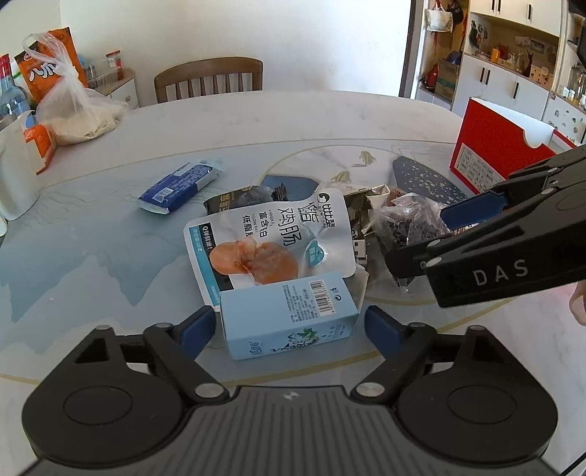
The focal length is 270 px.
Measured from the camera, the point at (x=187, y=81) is 906 mm away.
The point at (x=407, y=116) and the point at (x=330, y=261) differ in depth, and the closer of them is the point at (x=330, y=261).
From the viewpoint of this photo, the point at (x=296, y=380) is 151 mm away.
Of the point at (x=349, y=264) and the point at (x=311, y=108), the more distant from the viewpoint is the point at (x=311, y=108).
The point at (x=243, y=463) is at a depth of 40 mm.
